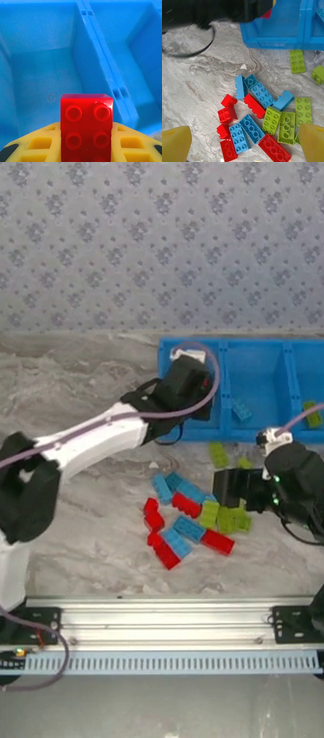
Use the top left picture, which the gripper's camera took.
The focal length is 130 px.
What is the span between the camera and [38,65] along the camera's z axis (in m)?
0.274

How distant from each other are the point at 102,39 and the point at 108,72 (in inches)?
2.12

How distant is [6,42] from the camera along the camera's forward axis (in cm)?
24.0

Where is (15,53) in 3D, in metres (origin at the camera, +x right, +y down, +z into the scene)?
(-0.133, -0.057, 0.272)

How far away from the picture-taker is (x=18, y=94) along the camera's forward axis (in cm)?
24.2

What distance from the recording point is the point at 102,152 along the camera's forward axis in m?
0.077

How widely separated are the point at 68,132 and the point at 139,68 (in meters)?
0.287

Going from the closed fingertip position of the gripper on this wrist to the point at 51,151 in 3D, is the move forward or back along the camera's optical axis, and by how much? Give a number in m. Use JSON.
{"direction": "back", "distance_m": 0.030}

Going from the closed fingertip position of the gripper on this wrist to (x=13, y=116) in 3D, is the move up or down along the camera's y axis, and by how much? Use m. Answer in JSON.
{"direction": "down", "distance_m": 0.022}

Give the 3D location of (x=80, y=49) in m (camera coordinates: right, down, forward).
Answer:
(-0.001, -0.056, 0.239)

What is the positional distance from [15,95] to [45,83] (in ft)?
0.181

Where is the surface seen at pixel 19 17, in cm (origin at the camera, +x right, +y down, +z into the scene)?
(-10.0, -10.2, 21.4)

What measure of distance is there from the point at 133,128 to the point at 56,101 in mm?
146

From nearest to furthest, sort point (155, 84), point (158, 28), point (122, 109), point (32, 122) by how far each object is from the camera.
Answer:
point (122, 109) → point (32, 122) → point (158, 28) → point (155, 84)

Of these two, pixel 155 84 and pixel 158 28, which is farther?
pixel 155 84

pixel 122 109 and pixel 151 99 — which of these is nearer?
pixel 122 109

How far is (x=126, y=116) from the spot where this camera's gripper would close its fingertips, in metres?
0.071

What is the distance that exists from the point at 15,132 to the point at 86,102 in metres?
0.176

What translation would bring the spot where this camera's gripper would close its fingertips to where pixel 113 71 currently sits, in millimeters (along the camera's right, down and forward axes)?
(37, -47, 74)

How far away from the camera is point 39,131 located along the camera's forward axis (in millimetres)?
78

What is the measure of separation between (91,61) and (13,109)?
14.9 centimetres

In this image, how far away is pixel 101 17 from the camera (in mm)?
256

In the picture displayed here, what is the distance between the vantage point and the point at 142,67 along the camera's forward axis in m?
0.305

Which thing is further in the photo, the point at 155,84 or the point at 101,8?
the point at 155,84

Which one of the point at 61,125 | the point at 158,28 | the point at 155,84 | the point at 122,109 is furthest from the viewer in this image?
the point at 155,84

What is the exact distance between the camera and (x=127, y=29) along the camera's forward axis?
306mm

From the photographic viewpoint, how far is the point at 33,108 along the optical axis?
23.6 cm
